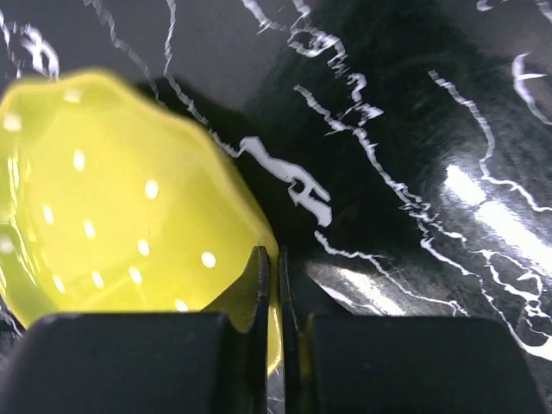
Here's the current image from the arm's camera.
Q1. What is the distance between the camera and the point at (490,284)?
A1. roughly 13.0 centimetres

Q2. Tell which is farther away: the point at (247,149) or the point at (84,148).
A2. the point at (84,148)

Q3. Tell me how far it is between the point at (139,180) and the point at (84,148).
A3. roughly 3.5 centimetres

Q4. Give me the depth of the point at (139,180).
A4. roughly 17.0 centimetres

Q5. What depth would a depth sensor at the camera report for the point at (89,62)?
A5. roughly 16.4 centimetres

